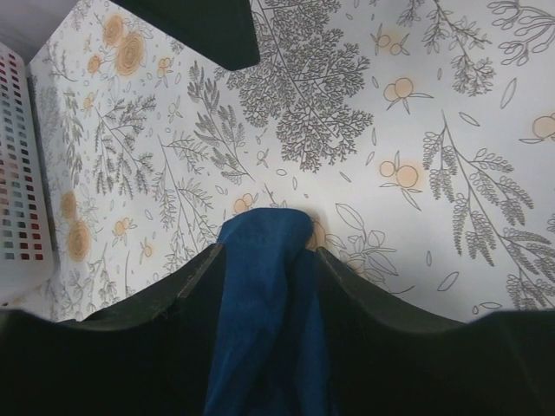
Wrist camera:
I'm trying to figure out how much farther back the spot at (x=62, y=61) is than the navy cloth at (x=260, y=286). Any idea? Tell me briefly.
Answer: About 7.8 in further away.
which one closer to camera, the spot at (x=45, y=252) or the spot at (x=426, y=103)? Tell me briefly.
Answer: The spot at (x=426, y=103) is closer.
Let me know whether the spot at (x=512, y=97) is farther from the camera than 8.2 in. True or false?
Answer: False.
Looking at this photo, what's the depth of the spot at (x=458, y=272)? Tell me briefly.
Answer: Maybe 6.3 in.
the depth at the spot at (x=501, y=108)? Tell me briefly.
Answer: It's roughly 6.1 in from the lens.
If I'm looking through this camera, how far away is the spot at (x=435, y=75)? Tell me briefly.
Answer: 6.7 in from the camera.
